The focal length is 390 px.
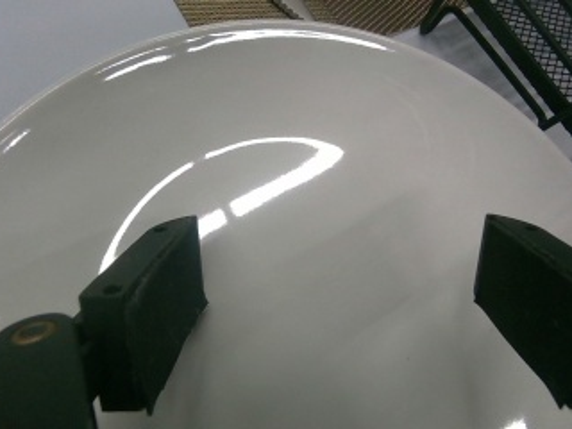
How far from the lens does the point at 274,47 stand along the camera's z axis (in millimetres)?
125

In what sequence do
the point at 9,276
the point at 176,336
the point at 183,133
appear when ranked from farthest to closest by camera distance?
1. the point at 183,133
2. the point at 9,276
3. the point at 176,336

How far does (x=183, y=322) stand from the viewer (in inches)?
3.22

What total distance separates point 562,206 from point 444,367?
0.066 metres

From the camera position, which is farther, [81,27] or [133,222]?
[81,27]

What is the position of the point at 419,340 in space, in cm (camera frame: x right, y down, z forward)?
(4.3, 4.0, 12.2)

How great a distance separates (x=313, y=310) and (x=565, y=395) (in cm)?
6.7

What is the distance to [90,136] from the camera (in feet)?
0.376

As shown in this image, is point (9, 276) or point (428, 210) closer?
point (9, 276)

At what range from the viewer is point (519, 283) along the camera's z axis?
80mm

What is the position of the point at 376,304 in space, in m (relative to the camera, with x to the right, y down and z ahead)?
(0.029, 0.029, 0.124)

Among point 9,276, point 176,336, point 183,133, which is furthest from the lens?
point 183,133

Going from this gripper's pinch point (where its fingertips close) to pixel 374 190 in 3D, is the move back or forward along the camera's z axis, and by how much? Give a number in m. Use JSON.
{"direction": "forward", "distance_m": 0.021}

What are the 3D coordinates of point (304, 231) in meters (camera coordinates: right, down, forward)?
(0.006, 0.006, 0.128)

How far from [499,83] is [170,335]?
16.4 centimetres

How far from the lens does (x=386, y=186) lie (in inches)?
5.26

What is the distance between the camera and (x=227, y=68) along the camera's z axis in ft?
0.409

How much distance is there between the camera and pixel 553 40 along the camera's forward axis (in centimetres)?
11.9

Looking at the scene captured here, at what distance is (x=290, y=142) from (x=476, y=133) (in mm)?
64

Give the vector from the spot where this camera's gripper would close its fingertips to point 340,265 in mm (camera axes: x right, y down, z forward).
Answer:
(3, 10, 14)

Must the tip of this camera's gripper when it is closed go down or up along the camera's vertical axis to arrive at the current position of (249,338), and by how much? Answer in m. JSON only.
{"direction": "down", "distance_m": 0.030}

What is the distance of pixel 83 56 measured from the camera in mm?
137

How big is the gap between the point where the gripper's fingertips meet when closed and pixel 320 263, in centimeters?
1.7

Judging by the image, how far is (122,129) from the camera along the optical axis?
118 millimetres

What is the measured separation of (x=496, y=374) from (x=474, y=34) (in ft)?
0.421

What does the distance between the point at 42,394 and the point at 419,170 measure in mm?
121

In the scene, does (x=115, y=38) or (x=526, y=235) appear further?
(x=115, y=38)
